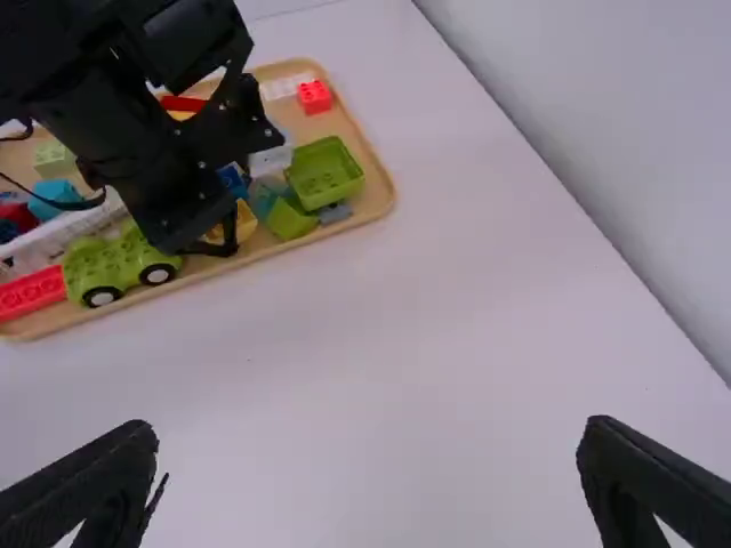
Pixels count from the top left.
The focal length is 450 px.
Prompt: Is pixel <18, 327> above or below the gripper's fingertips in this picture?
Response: above

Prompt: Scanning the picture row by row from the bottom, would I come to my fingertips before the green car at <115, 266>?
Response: yes

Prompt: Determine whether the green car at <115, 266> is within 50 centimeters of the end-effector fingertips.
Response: yes

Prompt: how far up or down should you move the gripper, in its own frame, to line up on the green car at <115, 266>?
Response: down: 8.3 centimeters

